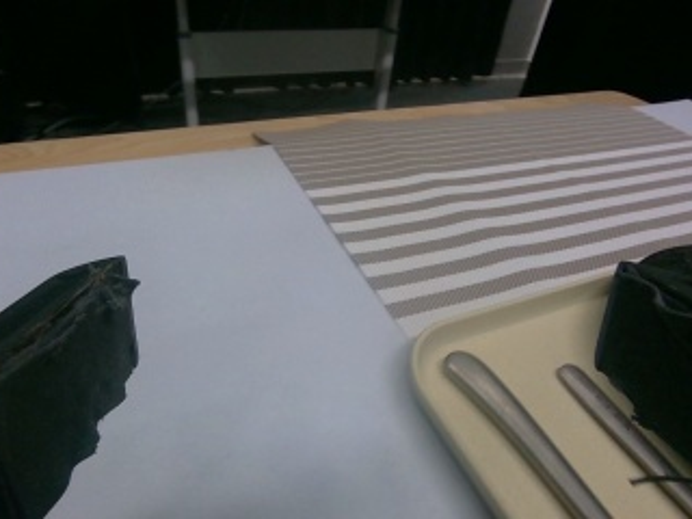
How far off is the knife handle at 524,431 from whoever took this picture? Round it. Write numbers in words.

twenty centimetres

Between pixel 481,377 and pixel 230,444, which is nearer the lens?

pixel 230,444

Distance of pixel 197,57 relative to the knife handle at 524,431? Round it. Write numbers in words.

one hundred sixty-three centimetres

